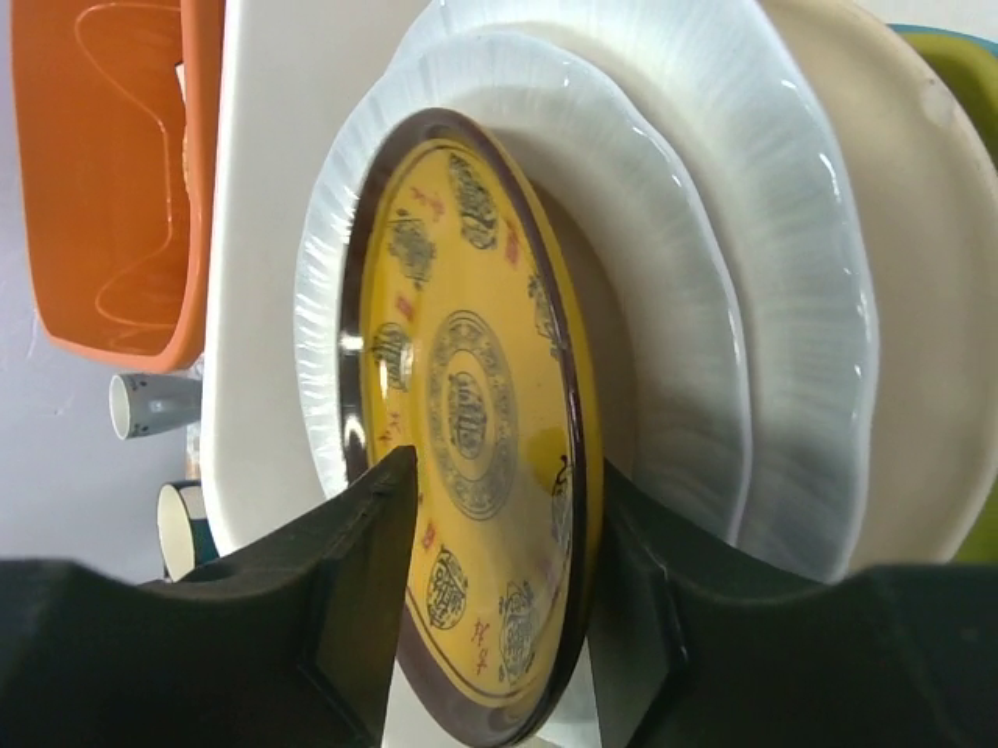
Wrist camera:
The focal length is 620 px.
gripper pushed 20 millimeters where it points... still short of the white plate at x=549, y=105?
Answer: Yes
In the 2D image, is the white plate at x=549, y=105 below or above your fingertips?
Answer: Above
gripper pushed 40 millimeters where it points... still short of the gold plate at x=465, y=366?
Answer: No
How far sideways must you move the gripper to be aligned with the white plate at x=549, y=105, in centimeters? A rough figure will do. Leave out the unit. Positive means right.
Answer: 1
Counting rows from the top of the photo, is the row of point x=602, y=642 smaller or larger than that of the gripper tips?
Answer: Larger
